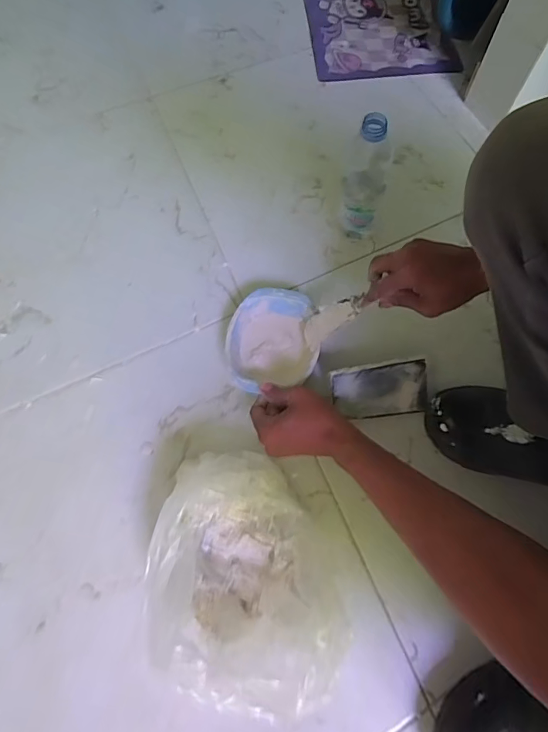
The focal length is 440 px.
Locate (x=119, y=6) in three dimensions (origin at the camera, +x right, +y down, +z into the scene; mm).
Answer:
(-346, -796, 840)

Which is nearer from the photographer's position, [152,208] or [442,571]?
[442,571]

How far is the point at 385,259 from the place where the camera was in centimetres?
49.7

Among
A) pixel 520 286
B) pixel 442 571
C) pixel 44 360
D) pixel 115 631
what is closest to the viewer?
pixel 520 286

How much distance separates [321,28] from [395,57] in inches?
6.99

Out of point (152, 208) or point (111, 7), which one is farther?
point (111, 7)

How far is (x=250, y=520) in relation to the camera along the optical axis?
59.2 centimetres

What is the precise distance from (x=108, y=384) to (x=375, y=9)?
940mm

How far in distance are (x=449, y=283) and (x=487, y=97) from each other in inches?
16.80

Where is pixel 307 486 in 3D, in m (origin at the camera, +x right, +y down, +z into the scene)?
(0.047, 0.135, 0.614)

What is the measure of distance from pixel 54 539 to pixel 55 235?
0.422 metres

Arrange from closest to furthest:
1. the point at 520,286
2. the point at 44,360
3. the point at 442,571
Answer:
the point at 520,286, the point at 442,571, the point at 44,360

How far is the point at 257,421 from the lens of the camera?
0.558m

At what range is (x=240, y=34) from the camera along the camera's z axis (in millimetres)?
814

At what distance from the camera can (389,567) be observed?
1.971 feet

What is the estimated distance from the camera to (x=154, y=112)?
77.5cm

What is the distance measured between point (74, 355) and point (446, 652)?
58.4 centimetres

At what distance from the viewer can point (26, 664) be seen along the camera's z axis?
0.580m

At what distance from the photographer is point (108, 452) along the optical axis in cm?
64.4

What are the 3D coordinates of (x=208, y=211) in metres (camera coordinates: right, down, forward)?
(-0.108, -0.267, 0.709)

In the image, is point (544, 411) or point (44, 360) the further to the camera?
point (44, 360)

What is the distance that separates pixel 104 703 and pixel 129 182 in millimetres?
675

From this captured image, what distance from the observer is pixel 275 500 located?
0.575 meters
